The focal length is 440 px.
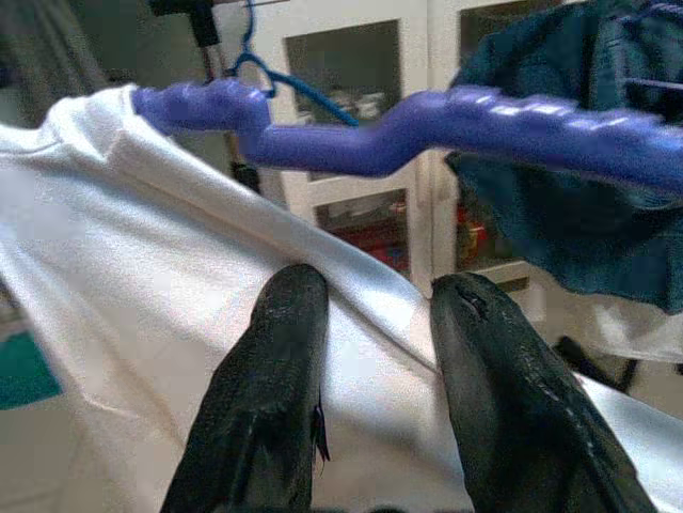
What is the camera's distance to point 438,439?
0.297 feet

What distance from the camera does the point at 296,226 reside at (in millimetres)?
95

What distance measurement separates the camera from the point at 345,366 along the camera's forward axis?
0.306 ft

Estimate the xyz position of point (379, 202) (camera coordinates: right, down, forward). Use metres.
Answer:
(0.081, -0.127, 1.047)

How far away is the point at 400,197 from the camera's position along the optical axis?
3.387 ft

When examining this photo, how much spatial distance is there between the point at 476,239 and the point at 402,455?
1.04 metres

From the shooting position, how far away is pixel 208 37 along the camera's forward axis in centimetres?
37.6

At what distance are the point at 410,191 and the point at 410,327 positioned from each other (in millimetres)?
921

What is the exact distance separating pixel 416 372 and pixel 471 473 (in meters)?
0.02

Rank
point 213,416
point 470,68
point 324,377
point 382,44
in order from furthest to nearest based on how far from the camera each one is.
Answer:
1. point 382,44
2. point 470,68
3. point 324,377
4. point 213,416

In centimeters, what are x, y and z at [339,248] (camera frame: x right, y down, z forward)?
(-0.1, -0.1, 9.7)

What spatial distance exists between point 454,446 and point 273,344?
0.157ft

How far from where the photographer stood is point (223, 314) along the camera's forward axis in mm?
103

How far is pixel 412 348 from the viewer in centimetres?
9.4

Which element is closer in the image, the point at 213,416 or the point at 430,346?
the point at 213,416

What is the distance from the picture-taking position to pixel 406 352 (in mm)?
96

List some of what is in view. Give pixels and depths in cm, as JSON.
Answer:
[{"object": "white cloth", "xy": [140, 278], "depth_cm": 11.7}]

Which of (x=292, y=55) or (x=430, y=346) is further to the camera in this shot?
(x=292, y=55)
